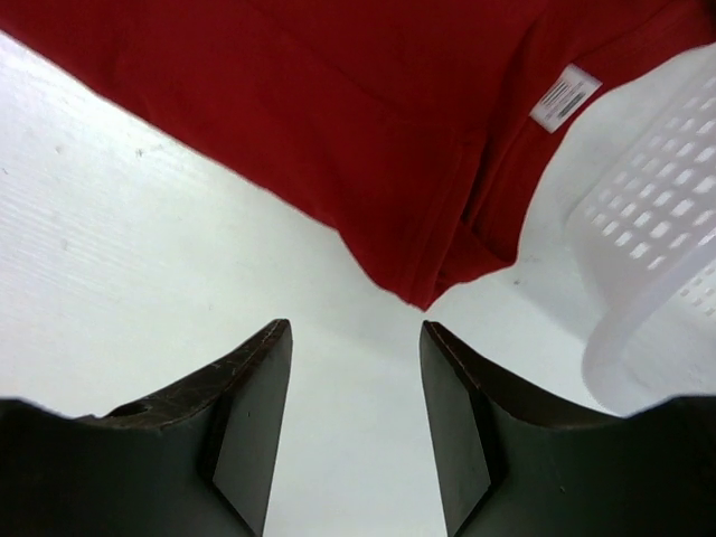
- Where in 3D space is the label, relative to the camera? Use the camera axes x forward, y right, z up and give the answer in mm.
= (199, 101, 82)
